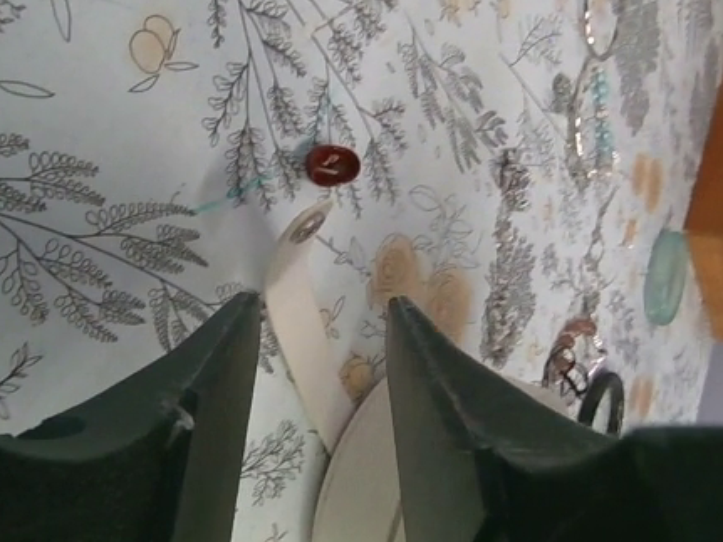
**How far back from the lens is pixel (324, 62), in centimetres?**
18.6 centimetres.

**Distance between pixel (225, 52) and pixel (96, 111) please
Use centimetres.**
3.9 centimetres.

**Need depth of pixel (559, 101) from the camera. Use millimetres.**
320 millimetres.

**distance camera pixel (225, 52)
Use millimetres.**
158 millimetres.

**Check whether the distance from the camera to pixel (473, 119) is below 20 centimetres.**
Nope.

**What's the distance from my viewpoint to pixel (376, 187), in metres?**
0.216 metres.

